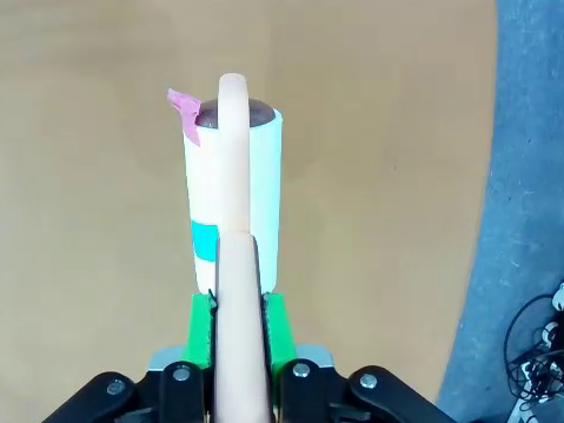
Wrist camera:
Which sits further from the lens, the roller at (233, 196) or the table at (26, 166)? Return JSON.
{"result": "table"}
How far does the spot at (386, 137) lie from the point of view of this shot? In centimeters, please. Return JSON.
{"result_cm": 34.5}
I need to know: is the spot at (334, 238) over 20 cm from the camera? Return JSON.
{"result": true}
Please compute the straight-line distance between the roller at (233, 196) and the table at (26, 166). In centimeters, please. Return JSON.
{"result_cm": 27.5}
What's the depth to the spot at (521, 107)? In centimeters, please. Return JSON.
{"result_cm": 109.5}
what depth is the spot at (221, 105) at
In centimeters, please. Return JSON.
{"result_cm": 16.1}
